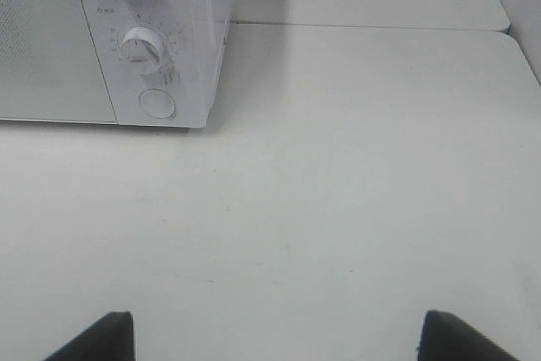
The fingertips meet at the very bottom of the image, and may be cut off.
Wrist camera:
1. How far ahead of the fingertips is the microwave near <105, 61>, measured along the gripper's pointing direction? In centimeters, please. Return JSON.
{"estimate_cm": 38.7}
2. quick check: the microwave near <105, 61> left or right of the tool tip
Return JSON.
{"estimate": "left"}
